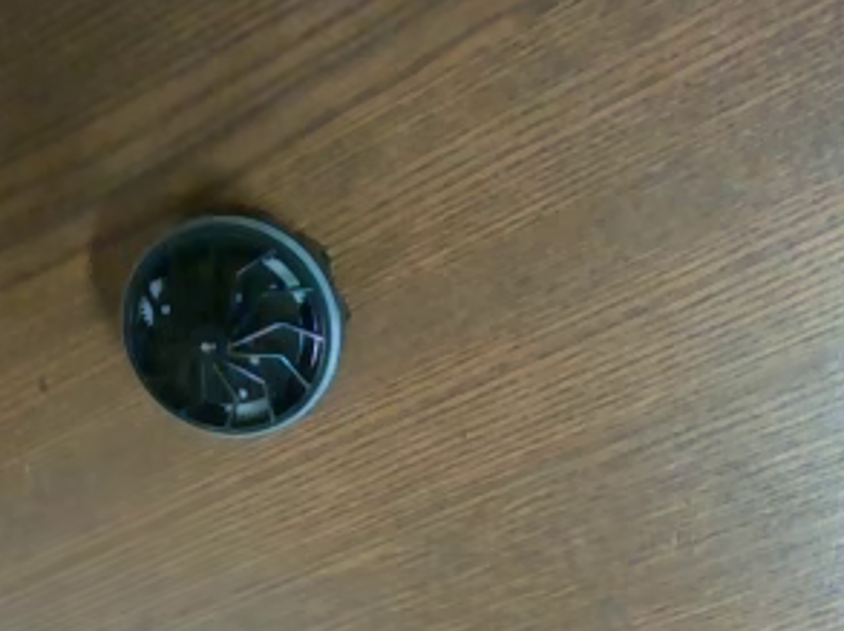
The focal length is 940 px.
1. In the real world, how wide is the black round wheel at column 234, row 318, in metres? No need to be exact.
I'd say 0.05 m.
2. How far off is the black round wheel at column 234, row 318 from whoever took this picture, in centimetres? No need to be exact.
I'd estimate 22 cm.
